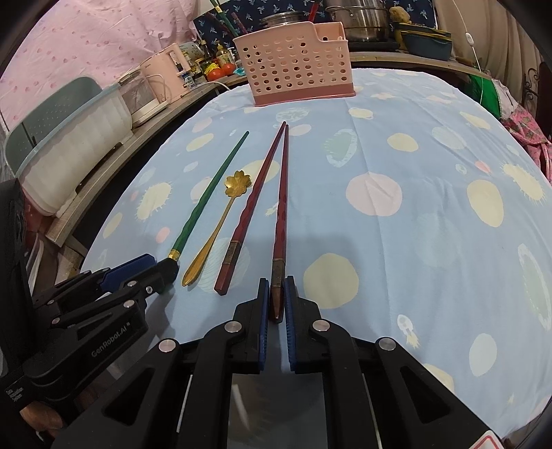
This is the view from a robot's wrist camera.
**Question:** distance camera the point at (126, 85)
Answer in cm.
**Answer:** About 51.9 cm from the camera.

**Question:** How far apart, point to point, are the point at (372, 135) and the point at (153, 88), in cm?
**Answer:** The distance is about 85.6 cm.

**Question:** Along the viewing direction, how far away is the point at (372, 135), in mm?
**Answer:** The point at (372, 135) sits about 201 mm away.

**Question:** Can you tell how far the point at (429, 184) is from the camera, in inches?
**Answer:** The depth is 5.6 in.

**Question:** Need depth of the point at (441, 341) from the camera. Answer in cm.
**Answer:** Approximately 7.8 cm.

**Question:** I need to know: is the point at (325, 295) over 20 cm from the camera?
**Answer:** no

